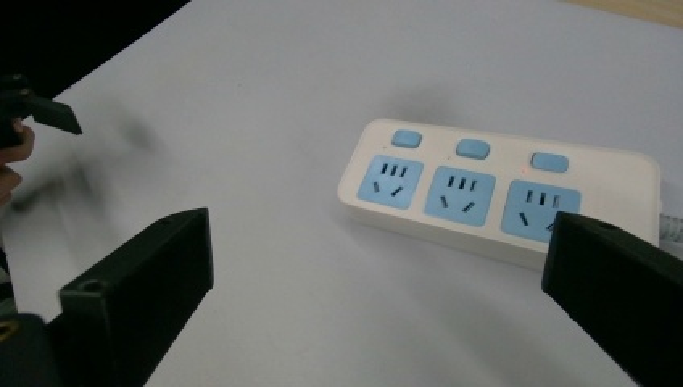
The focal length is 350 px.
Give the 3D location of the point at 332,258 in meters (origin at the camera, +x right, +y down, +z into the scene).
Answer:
(-0.006, 0.044, 0.233)

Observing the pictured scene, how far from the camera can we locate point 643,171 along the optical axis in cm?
17.9

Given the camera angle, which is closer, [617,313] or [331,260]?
[617,313]

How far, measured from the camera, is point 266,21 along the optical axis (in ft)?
1.34

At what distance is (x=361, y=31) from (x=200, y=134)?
0.620 ft

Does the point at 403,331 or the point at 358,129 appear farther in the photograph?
the point at 358,129

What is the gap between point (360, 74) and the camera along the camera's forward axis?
317mm

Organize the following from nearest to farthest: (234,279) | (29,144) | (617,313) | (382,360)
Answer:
(617,313) < (382,360) < (234,279) < (29,144)

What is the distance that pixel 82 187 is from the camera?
1.150 ft

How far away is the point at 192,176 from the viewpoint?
313mm

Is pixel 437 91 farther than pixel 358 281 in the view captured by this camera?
Yes

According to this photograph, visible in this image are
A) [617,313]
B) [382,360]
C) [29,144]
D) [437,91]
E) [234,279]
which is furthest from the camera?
[29,144]

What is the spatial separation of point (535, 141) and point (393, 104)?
11.7cm

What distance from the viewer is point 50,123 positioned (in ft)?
0.98

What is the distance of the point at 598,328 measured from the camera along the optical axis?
0.255ft

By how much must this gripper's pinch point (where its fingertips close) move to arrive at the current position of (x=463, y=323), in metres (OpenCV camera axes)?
(0.058, 0.065, 0.079)

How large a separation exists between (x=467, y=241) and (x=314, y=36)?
275mm

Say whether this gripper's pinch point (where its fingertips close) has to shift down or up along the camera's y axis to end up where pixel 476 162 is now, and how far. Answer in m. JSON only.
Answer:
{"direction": "up", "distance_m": 0.025}

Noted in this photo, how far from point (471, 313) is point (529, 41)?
0.735 feet

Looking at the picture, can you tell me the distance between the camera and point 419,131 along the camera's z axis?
230mm

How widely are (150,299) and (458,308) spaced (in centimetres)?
17.0

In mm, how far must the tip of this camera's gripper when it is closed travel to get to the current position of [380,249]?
120

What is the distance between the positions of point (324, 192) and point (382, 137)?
0.06m

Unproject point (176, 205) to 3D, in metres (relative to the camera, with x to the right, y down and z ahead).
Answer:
(-0.141, 0.011, 0.300)

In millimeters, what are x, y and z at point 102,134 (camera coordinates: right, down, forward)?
(-267, -66, 389)

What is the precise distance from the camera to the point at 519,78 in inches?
10.44

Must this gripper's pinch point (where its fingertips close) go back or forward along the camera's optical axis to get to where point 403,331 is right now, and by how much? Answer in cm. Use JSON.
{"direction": "forward", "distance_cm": 8.6}
